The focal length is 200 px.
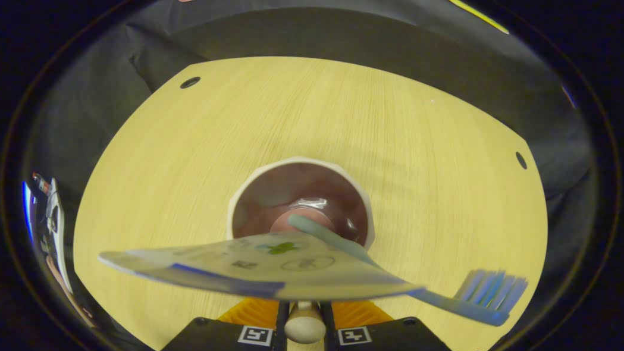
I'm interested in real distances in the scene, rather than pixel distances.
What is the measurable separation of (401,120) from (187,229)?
13.43 inches

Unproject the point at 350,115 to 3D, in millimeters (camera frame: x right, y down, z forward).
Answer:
(56, -100, 263)

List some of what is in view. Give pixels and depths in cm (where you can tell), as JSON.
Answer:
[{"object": "cup", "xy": [300, 199], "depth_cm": 16.3}, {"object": "pale wooden table", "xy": [401, 131], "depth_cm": 25.3}, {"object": "toothpaste", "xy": [259, 265]}]

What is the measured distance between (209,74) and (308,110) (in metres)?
0.304

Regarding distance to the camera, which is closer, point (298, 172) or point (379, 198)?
point (298, 172)

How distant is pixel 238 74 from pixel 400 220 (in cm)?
41.7

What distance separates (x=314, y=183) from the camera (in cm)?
14.3

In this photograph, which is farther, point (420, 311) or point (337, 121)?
point (337, 121)

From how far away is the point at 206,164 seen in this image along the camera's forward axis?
21.8cm

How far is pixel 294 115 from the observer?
0.259m

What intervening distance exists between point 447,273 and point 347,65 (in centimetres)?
45.9

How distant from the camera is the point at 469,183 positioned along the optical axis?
0.707 feet

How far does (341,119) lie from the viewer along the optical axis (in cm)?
25.8

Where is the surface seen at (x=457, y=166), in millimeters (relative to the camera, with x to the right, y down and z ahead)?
(223, -23, 229)

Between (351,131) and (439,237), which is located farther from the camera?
(351,131)

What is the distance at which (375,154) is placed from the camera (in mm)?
228

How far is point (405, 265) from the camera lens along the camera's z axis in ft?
0.535

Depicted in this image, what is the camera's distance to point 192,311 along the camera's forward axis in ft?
0.417
